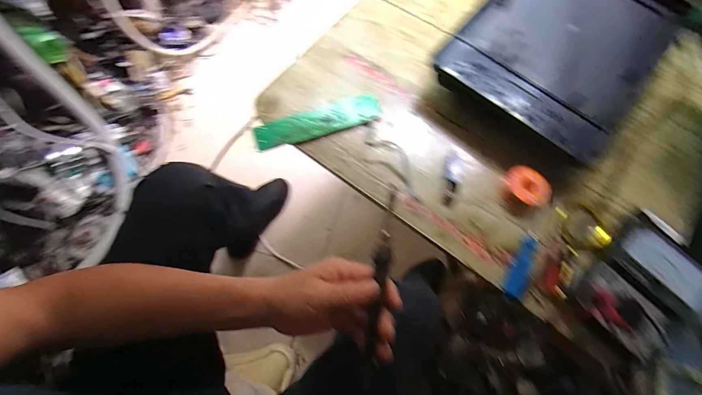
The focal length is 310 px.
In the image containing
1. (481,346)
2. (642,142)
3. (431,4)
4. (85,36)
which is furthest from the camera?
(85,36)

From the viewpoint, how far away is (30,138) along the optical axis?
827mm

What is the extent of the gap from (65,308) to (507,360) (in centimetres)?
80.3

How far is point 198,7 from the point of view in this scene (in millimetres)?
1142

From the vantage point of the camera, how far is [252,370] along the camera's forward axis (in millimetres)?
716

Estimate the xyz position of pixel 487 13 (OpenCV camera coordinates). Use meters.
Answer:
(0.224, -0.303, 0.515)

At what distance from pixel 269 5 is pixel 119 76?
58.3cm

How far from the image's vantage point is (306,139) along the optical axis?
0.498 m

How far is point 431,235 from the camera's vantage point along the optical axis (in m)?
0.457

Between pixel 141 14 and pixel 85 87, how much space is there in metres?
0.290

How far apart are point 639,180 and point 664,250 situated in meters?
0.122

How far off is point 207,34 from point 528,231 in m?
1.188

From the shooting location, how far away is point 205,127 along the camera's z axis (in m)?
1.059

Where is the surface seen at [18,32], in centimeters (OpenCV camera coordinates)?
(-82.5, -41.0, 77.7)

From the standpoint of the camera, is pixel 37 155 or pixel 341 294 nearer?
pixel 341 294

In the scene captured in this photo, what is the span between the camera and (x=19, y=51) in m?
0.777

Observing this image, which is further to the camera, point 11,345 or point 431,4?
point 431,4

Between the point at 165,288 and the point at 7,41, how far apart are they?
2.922 feet

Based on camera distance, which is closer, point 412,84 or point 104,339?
point 104,339

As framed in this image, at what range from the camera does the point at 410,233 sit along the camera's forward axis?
93.6 centimetres

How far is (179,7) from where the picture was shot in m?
1.104

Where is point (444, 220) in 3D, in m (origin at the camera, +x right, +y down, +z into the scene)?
(0.137, 0.034, 0.462)

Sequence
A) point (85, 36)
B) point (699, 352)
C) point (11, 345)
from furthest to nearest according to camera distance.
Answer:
point (85, 36) → point (699, 352) → point (11, 345)
